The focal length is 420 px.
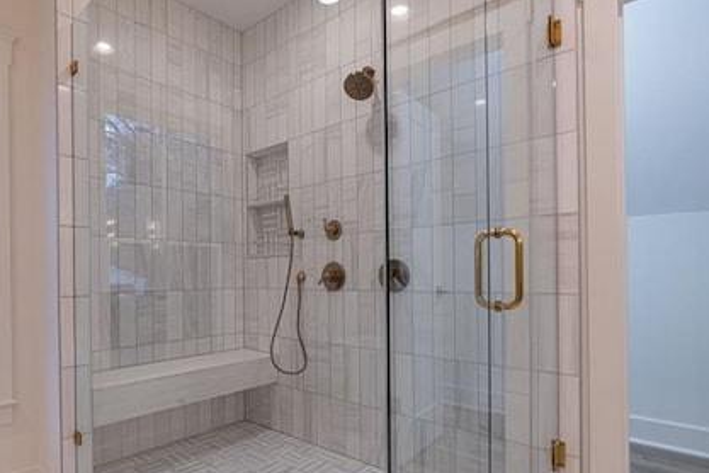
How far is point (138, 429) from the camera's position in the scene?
200cm

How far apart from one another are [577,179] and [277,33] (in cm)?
184

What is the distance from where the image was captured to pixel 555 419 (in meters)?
1.68

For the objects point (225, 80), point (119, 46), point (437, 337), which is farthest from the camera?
point (225, 80)

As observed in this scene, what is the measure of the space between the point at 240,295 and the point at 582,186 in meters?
1.81

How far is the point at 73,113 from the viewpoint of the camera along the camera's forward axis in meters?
1.68

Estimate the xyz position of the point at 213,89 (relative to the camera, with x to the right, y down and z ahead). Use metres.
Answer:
(-0.90, -0.89, 2.59)

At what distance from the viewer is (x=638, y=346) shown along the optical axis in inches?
115

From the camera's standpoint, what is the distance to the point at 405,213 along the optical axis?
1.21 metres

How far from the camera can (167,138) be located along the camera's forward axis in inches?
92.9

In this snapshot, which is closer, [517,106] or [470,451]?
[470,451]

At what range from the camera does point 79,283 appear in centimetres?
162

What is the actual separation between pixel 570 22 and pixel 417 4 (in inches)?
27.5

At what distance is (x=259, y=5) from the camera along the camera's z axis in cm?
257

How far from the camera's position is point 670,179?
2879 mm

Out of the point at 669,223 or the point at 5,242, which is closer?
the point at 5,242

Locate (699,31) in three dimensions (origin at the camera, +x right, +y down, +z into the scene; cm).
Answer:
(181, -108, 278)

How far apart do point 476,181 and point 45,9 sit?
1993mm

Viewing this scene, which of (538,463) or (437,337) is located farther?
(538,463)

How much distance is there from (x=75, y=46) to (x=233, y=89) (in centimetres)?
102

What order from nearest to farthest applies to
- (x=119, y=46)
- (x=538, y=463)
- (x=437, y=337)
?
(x=437, y=337)
(x=538, y=463)
(x=119, y=46)

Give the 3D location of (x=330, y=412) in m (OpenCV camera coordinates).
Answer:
(-0.15, 0.96, 2.21)

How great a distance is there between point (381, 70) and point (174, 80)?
1572 mm
